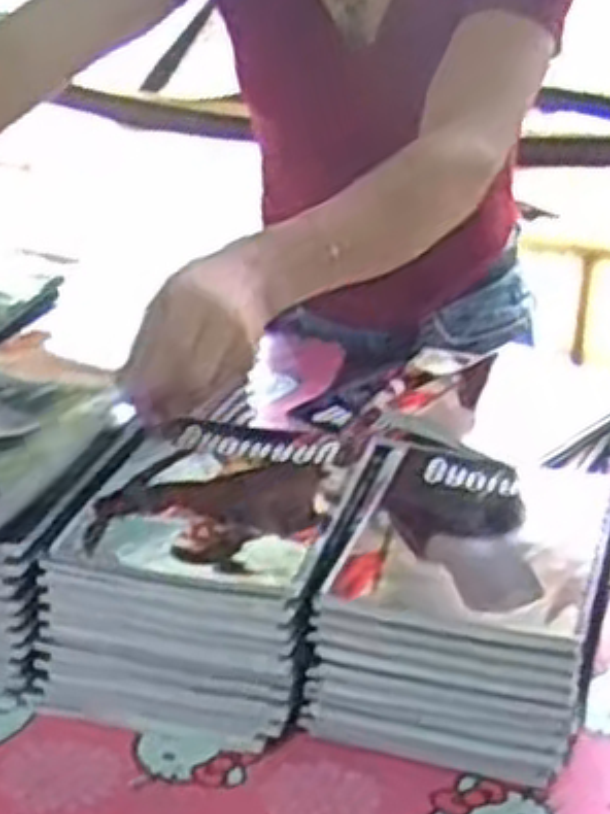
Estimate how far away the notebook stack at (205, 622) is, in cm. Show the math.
Endpoints: (38, 705), (401, 454)
True size ≈ 28.4 cm
Size in the image = √((401 - 38)² + (705 - 454)²) = 441 px
Focal length ≈ 1410 px
Distance from the camera = focal length · true size / size in the image = 1410 · 28.4 / 441 = 90.8 cm
